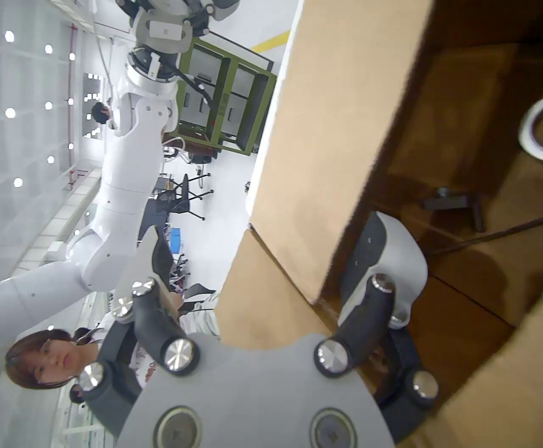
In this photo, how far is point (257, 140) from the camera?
1795mm

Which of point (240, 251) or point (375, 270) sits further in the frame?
point (240, 251)

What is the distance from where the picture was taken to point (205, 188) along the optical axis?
3.342 m

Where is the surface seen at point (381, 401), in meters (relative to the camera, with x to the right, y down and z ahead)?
(0.038, 0.059, 0.059)

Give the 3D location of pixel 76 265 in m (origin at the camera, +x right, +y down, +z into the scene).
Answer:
(-0.344, 0.089, 0.360)

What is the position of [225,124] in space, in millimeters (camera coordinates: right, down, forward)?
(-342, -853, 1852)

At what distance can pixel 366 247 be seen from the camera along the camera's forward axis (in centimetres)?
8.8

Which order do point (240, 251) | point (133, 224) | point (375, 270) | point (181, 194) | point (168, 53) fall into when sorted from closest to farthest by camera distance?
point (375, 270)
point (240, 251)
point (168, 53)
point (133, 224)
point (181, 194)

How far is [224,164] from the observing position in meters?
2.715

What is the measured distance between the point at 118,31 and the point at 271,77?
17.132 ft

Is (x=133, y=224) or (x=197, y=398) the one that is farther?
(x=133, y=224)

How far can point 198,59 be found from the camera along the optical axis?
5.021ft

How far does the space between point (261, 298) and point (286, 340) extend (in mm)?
40

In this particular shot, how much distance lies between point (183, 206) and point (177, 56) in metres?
3.046

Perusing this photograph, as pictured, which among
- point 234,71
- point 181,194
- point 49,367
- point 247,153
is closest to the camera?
point 49,367

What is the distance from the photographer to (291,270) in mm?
149

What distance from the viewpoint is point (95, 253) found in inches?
14.00

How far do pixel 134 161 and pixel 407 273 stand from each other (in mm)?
387

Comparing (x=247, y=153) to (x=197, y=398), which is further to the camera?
(x=247, y=153)

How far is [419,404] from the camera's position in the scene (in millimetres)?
53

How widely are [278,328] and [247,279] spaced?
0.058 meters

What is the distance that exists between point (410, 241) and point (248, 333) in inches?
6.17

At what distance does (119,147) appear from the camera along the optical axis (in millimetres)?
317
